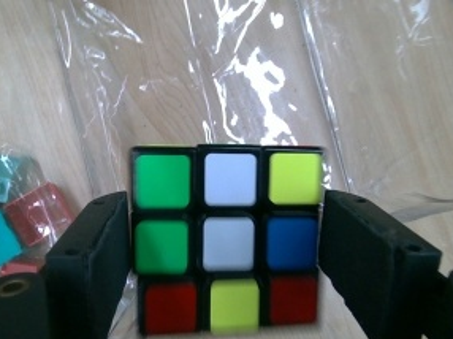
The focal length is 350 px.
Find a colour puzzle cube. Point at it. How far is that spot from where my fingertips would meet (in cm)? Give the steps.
Where the fingertips would meet: at (224, 216), depth ≈ 11.2 cm
Colour puzzle cube: at (227, 198), depth ≈ 10.0 cm
Ahead = object depth - fingertip depth = 10.0 - 11.2 = -1.2 cm
Right of the fingertips ≈ 0.0 cm
Down from the fingertips ≈ -0.6 cm
Straight-line distance = sqrt(ahead^2 + right^2 + down^2) = sqrt((-1.2)^2 + 0.0^2 + (-0.6)^2) = 1.3 cm
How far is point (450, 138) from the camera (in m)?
0.295
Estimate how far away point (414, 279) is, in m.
0.069
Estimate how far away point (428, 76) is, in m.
0.297
